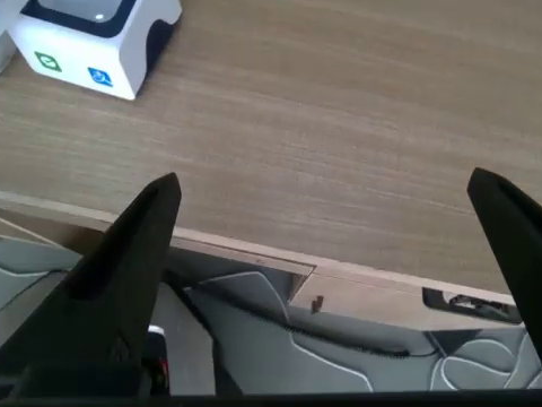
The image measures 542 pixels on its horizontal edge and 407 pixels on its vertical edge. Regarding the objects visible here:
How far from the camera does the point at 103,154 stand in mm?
316

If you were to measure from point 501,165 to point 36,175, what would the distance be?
408mm

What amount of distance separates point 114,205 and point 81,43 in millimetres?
125

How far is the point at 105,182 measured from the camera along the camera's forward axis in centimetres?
30.7

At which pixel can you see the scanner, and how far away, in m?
(97, 39), 0.283 m

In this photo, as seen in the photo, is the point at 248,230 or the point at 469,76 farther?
the point at 469,76

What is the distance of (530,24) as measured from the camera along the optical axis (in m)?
0.399

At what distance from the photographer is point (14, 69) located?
339mm

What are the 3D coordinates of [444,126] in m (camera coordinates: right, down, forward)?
(0.168, -0.075, 0.344)

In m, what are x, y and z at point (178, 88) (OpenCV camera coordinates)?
(-0.083, -0.105, 0.341)

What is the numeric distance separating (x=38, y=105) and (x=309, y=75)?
24.3cm

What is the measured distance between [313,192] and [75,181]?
195mm

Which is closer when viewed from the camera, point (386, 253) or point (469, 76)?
point (386, 253)

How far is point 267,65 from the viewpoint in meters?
0.356

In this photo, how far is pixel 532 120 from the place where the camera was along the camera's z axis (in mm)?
354

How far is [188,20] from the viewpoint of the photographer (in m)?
0.369

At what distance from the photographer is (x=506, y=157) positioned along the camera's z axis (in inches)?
13.25
